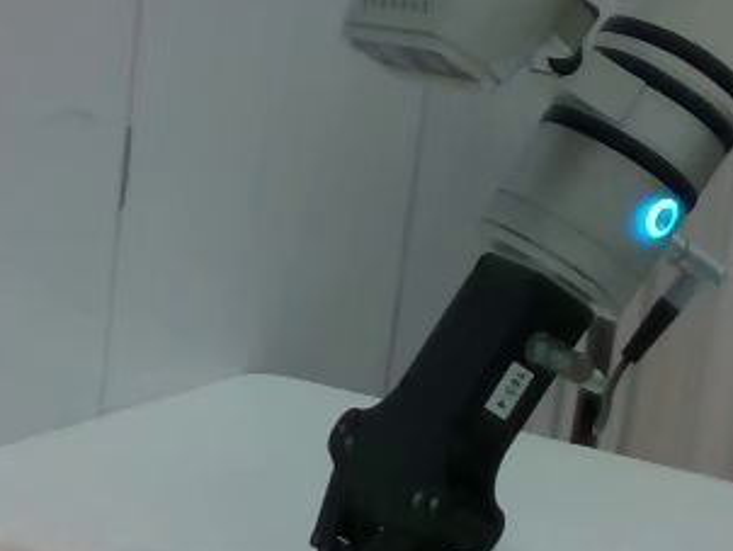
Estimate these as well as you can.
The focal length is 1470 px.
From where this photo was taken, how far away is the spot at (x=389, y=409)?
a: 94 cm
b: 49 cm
b
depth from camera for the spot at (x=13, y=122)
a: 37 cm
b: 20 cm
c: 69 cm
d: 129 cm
c
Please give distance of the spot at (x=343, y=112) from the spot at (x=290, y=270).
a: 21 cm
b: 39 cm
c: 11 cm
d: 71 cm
c
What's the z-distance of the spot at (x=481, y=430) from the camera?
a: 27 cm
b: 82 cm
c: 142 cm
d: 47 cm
d
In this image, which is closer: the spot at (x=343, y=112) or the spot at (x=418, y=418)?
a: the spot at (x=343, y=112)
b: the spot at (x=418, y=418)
b
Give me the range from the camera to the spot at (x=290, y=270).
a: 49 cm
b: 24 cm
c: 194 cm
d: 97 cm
d
